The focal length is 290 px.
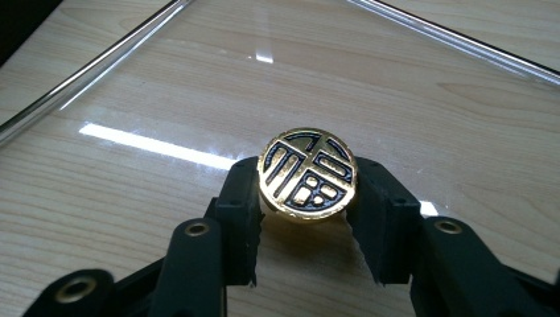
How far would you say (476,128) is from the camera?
0.136m

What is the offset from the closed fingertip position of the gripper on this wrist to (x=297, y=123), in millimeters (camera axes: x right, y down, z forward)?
(0, -23, 24)

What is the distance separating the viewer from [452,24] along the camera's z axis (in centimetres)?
16.9

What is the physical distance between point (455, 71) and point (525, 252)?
0.303 feet

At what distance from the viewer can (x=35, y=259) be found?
10.8cm

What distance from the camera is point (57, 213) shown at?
4.58 inches

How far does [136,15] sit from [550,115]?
9.03 inches

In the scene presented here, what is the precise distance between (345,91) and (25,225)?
151 millimetres

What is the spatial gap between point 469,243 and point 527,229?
0.082m

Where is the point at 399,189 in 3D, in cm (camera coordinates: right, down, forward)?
(3.1, 0.8, 7.4)

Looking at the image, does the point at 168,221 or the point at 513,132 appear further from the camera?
the point at 513,132

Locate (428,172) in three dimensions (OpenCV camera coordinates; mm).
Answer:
(66, 6, 126)

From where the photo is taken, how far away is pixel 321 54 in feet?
0.514

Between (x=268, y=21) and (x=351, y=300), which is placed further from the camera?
(x=268, y=21)

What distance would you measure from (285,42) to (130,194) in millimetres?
112

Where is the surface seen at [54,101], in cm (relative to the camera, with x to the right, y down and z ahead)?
(-11.2, -2.8, 14.2)

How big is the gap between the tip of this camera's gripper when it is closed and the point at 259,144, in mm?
29

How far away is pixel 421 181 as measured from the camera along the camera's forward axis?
0.406 ft

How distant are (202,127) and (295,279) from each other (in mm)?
78

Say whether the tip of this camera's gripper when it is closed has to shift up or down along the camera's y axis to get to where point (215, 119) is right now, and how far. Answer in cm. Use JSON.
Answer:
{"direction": "up", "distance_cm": 2.5}

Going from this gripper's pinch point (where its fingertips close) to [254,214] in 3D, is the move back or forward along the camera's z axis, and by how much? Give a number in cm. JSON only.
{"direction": "back", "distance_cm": 3.6}

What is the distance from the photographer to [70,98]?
0.142 metres

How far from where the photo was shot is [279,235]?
113 mm

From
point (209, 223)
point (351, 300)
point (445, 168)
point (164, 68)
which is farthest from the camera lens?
point (164, 68)

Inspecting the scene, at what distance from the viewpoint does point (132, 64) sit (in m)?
0.153

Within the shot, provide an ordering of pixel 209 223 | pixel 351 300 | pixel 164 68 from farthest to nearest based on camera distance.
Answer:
pixel 164 68 → pixel 351 300 → pixel 209 223

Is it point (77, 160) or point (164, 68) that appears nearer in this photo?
point (77, 160)
